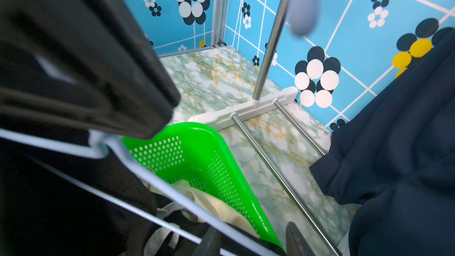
Exercise: find the lateral displacement from the fingertips to the basket seen at [207, 156]. Measure in cm. Should be 8.4 cm left.
what depth is the basket seen at [207, 156] at
Measure in cm. 33.0 cm from the camera.
